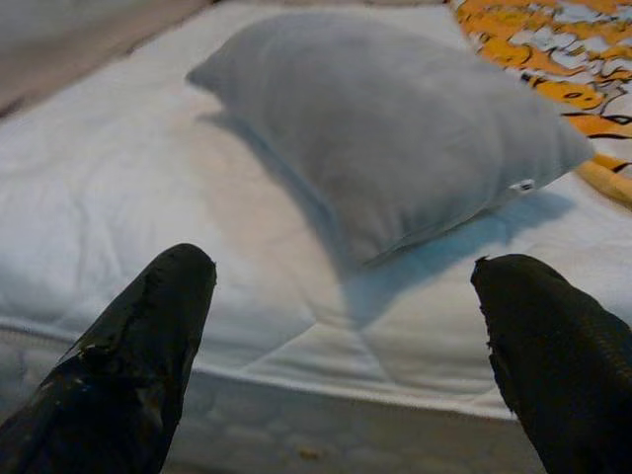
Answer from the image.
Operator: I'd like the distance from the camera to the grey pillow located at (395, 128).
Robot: 11.4 inches
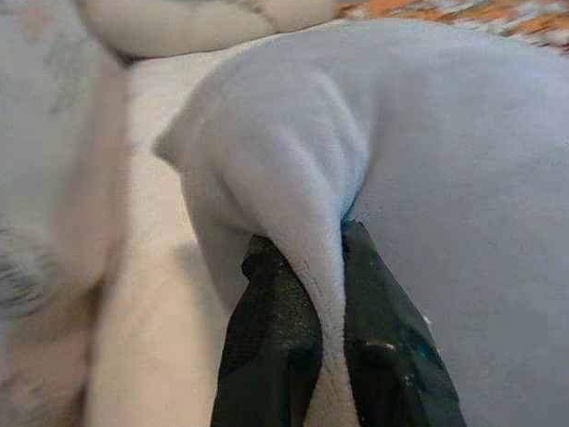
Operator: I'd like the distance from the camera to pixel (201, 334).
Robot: 13.4 inches
